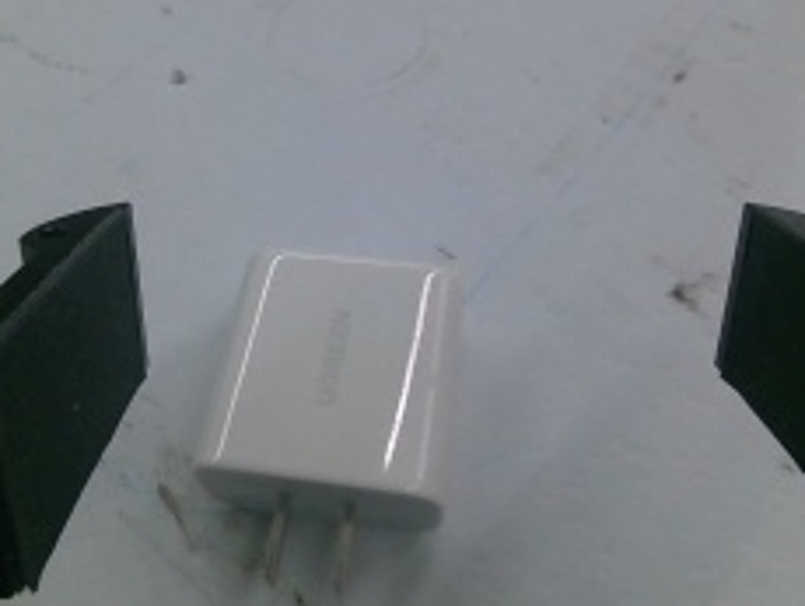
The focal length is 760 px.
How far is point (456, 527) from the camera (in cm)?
15.6
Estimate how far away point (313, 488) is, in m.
0.14
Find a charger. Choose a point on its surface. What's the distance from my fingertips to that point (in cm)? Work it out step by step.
Where the fingertips would meet: pixel (429, 288), depth ≈ 11.4 cm
Charger: pixel (323, 425), depth ≈ 14.1 cm
Forward = object depth - fingertip depth = 14.1 - 11.4 = 2.7 cm
Right of the fingertips ≈ -1.7 cm
Down from the fingertips ≈ 2.7 cm
Distance = √(forward² + right² + down²) = √(2.7² + (-1.7)² + 2.7²) = 4.2 cm
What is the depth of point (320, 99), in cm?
22.5
